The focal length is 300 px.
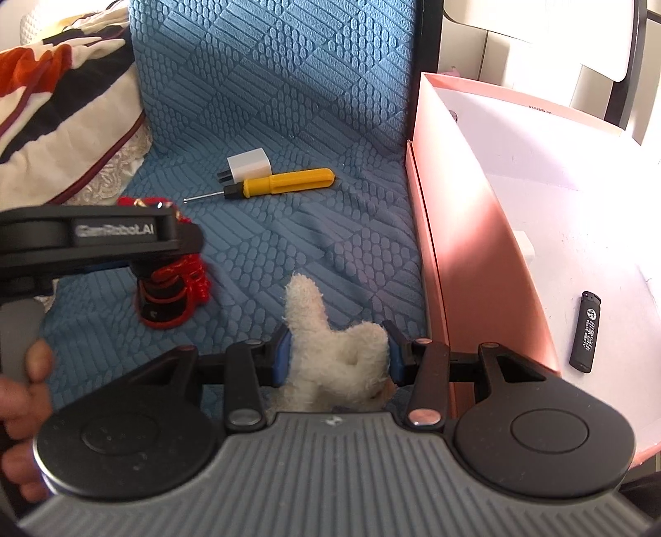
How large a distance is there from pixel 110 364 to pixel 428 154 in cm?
31.8

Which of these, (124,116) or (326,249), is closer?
(326,249)

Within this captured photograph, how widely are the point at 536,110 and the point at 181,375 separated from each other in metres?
0.386

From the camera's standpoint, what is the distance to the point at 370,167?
341 mm

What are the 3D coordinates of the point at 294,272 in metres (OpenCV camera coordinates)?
(-0.032, 0.015, 0.244)

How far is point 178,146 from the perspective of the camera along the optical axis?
14.62 inches

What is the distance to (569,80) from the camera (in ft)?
1.687

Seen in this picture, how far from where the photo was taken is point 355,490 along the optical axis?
38 mm

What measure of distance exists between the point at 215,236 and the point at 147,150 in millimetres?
216

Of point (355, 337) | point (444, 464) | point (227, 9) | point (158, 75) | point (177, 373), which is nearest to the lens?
point (444, 464)

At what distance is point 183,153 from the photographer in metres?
0.369

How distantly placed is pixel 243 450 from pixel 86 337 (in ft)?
0.809

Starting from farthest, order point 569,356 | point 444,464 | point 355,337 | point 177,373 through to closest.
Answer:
point 569,356, point 355,337, point 177,373, point 444,464

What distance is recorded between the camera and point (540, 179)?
33.1 centimetres

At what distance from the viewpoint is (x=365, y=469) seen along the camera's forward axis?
42 millimetres

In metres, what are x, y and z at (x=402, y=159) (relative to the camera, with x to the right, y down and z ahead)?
(0.082, -0.114, 0.352)

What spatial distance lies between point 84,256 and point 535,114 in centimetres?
40.0

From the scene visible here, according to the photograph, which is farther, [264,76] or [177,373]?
[264,76]

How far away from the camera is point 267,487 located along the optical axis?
3.8cm

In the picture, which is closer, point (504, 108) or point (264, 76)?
point (504, 108)

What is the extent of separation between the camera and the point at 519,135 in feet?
0.959

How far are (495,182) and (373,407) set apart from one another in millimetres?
318

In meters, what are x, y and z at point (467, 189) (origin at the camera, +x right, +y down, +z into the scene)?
(0.074, -0.035, 0.156)
